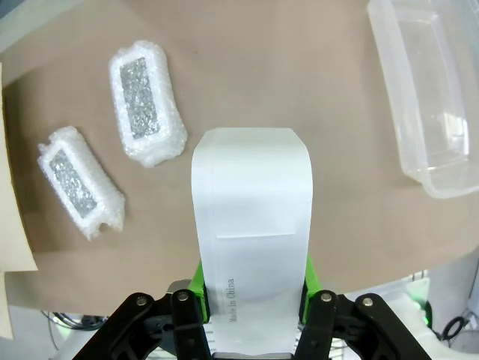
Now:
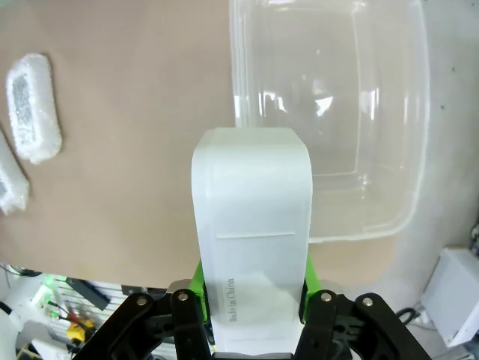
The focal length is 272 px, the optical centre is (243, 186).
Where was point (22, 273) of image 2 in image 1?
[75, 327]
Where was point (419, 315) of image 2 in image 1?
[468, 321]
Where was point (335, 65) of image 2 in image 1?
[430, 62]
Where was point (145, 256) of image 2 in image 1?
hidden
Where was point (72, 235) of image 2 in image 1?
[184, 259]
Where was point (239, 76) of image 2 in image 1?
[403, 57]
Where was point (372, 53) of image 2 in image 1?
[449, 52]
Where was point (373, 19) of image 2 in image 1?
[443, 27]
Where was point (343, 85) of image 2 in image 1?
[438, 78]
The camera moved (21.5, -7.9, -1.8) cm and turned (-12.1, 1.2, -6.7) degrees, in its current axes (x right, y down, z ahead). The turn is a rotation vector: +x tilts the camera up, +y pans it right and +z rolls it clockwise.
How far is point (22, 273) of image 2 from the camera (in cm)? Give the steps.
In image 1: (75, 327)
Lens distortion: too large to triangulate
Estimated depth: about 62.4 cm
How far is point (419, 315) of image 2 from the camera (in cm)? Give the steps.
In image 1: (468, 321)
Lens distortion: too large to triangulate
Estimated depth: about 162.4 cm
